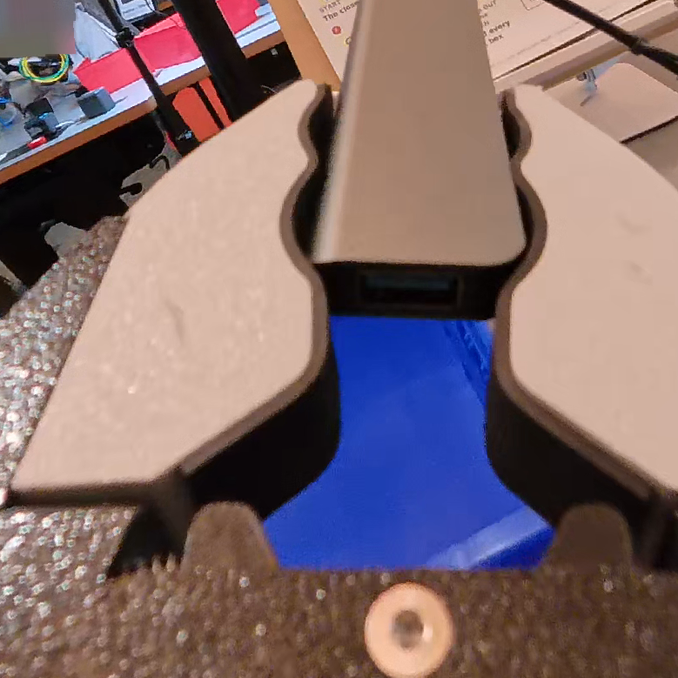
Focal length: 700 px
What's the distance to pixel 625,116 from the camera position? Give it in cm. Round it. Write numbers in words.
fifty-four centimetres
What's the distance to the grey USB hub at 415,84 from the camera position? Give it in cm. Round it. Write numbers in words.
eleven centimetres
What's the distance to pixel 438,349 from the camera position? Give it in cm. Round it. Write numbers in words.
forty-four centimetres
What's the distance to pixel 178,268 from the camera position? Give it in cm. Round it. Write numbers in words.
nine centimetres
What's the distance to pixel 312,123 from the camera position? Give it in cm. Round it. Write numbers in words.
eleven centimetres
What's the distance to pixel 527,470 from the camera position? Give it in cm. Round it. Write numbers in words.
eight centimetres
how about pixel 294,198, is it farther than 5 centimetres from the camera
Return a boolean.
true
